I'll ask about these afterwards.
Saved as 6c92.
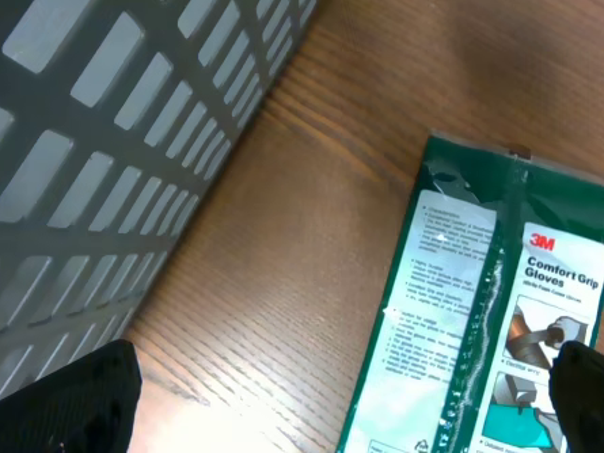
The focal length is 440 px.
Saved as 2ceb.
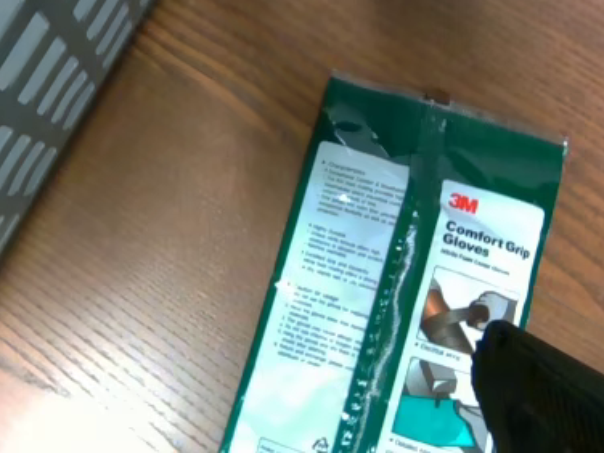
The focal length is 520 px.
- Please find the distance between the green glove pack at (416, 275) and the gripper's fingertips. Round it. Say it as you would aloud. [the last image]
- Twenty centimetres.
